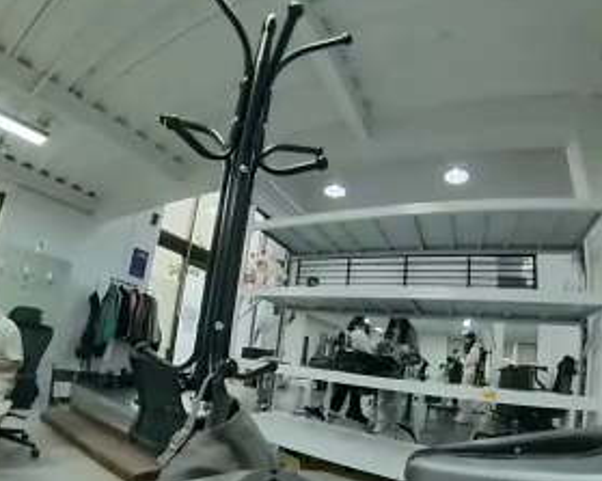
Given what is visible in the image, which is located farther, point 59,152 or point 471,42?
point 59,152

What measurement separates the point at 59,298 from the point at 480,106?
447.9 centimetres

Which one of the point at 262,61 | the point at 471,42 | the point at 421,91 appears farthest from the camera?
the point at 421,91

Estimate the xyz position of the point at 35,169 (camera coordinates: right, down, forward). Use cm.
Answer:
(-313.7, -102.4, 327.4)

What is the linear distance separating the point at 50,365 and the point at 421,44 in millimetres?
4565

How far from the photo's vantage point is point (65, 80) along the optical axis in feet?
6.984

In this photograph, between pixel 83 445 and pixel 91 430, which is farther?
pixel 91 430

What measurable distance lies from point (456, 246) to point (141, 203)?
134.39 inches

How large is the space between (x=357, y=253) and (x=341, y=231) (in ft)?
1.014

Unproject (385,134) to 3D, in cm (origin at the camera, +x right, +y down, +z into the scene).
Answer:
(61.5, -78.4, 242.0)

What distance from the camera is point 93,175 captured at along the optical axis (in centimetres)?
346.8

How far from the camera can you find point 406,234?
6.115 feet

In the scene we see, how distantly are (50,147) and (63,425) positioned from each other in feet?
9.357

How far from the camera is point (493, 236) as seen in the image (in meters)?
1.708

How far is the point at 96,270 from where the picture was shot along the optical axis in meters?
3.774

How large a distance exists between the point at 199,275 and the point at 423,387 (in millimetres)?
4735

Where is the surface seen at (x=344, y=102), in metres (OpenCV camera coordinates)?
(0.278, -0.878, 2.080)

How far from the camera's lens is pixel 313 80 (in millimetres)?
2211

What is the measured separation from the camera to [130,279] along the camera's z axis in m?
4.225

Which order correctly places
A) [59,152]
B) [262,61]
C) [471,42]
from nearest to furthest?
1. [262,61]
2. [471,42]
3. [59,152]

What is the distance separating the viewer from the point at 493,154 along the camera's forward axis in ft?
8.266

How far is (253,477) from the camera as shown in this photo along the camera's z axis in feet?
0.278
